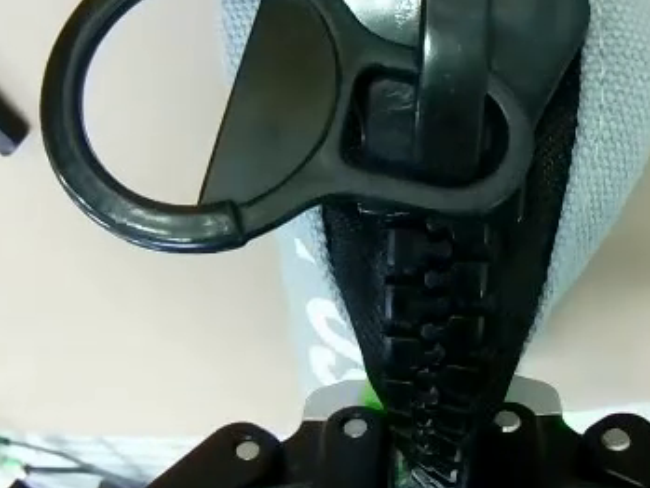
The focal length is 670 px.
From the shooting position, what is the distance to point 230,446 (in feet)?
0.38

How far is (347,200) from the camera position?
0.293ft

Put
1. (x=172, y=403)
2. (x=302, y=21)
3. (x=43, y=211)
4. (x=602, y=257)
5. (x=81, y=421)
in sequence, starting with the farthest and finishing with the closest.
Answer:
1. (x=81, y=421)
2. (x=172, y=403)
3. (x=43, y=211)
4. (x=602, y=257)
5. (x=302, y=21)

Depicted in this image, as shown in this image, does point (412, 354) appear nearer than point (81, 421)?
Yes

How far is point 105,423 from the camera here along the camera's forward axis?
382 mm

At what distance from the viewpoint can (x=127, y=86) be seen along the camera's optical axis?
192 millimetres

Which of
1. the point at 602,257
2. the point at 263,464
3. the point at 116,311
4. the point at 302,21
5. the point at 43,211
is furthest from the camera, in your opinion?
the point at 116,311

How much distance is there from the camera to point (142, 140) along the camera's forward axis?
20.8 centimetres

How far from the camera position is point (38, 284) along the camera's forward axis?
11.04 inches

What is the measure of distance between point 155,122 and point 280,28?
0.12 metres

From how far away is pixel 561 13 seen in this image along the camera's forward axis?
8.7 centimetres

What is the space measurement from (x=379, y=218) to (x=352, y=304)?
21mm

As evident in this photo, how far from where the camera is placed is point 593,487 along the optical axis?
10.2cm

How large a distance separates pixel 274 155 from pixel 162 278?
7.21 inches

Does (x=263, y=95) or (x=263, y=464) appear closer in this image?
(x=263, y=95)

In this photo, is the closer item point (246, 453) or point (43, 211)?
point (246, 453)

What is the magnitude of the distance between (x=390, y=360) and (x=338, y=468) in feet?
0.07

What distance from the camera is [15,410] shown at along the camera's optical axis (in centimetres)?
40.1

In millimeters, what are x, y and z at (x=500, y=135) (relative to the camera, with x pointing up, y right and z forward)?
(14, 23, 85)

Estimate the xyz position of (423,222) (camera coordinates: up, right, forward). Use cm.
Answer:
(0.3, 1.3, 9.0)

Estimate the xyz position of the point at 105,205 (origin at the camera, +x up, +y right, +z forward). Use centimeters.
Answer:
(0.5, -3.0, 9.0)

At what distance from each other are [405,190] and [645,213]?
0.14 metres

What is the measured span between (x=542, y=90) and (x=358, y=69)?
2.6 centimetres
